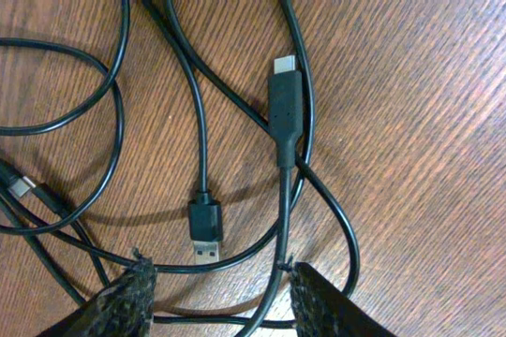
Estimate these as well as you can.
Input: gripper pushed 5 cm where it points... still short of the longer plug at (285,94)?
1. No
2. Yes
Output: 1
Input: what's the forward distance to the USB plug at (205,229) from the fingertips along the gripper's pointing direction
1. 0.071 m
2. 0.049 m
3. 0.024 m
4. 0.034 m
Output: 4
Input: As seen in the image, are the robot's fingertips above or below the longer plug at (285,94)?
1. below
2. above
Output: 1
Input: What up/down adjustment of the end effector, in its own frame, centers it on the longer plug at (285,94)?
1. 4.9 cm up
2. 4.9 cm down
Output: 1
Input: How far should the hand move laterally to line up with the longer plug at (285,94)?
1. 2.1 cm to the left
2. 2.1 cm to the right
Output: 2
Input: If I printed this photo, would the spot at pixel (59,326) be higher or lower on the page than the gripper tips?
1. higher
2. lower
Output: 2
